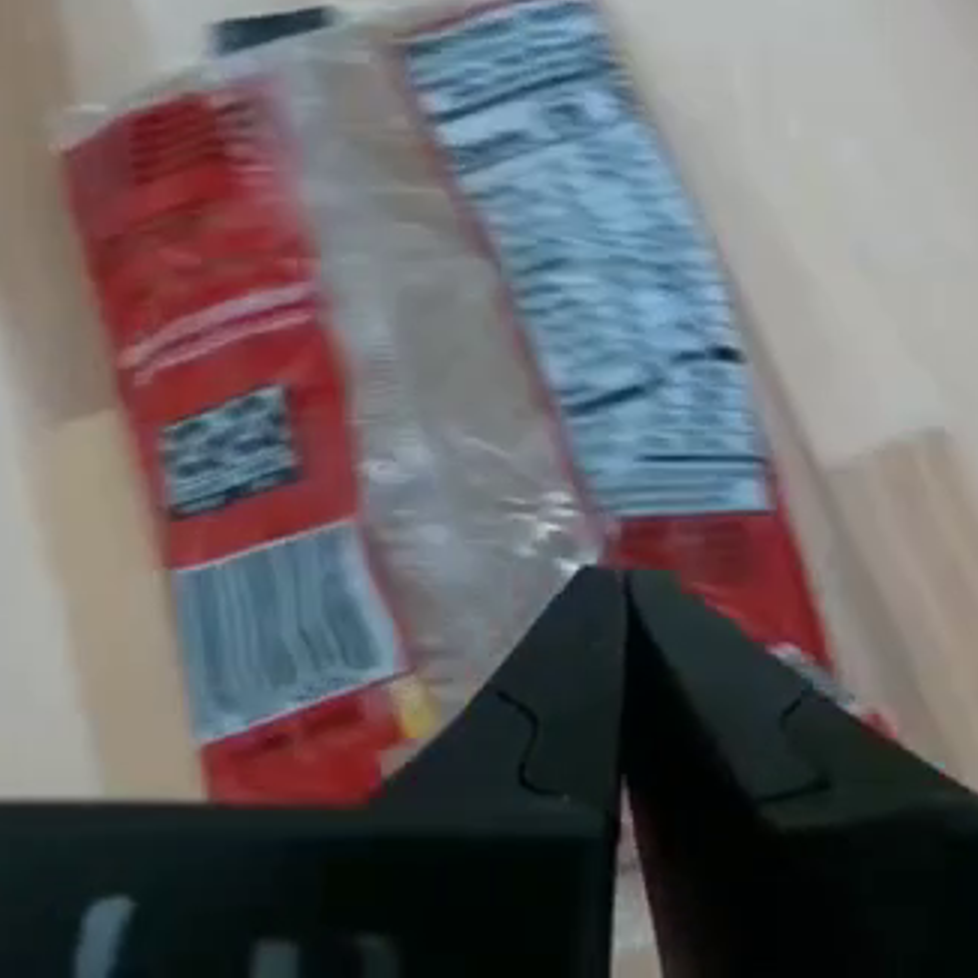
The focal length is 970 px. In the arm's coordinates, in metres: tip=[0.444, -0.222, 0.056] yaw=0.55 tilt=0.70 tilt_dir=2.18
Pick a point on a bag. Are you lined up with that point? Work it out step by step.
Bag: at (451, 646)
Going straight down, the gripper lands at: (608, 658)
Offset right in the image ≈ -0.026 m
Offset up in the image ≈ 0.000 m
Image right, in the arm's axes = (cos(yaw), sin(yaw)) = (cos(0.55), sin(0.55)) = (0.853, 0.523)
Image up, in the arm's axes = (-sin(yaw), cos(yaw)) = (-0.523, 0.853)
Move = offset right * image right + offset up * image up = -0.026 * (0.853, 0.523) + 0.000 * (-0.523, 0.853) = (-0.022, -0.014) m
Target = tip + move = (0.444, -0.222) + (-0.022, -0.014) = (0.422, -0.236) m
Length of the move = sqrt((-0.022)^2 + (-0.014)^2) = 0.026 m
Lined up (within 0.02 m)? 0.026 >= 0.02, so no
